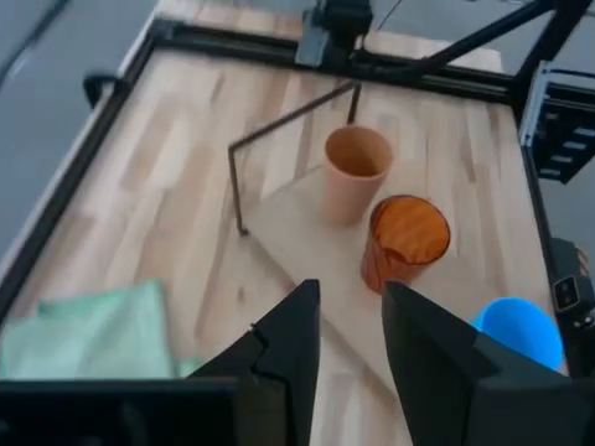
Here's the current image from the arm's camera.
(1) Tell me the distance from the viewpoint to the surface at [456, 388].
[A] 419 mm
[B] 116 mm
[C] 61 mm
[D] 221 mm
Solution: [C] 61 mm
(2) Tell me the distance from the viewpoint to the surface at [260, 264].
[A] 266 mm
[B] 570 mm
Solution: [B] 570 mm
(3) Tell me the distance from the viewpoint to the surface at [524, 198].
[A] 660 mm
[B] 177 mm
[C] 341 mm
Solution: [A] 660 mm
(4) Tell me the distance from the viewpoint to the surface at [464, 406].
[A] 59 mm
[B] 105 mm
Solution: [A] 59 mm
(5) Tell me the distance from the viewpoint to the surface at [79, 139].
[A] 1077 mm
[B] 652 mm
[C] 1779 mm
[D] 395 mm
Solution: [B] 652 mm
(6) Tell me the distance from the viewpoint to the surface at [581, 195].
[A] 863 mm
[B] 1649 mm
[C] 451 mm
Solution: [B] 1649 mm
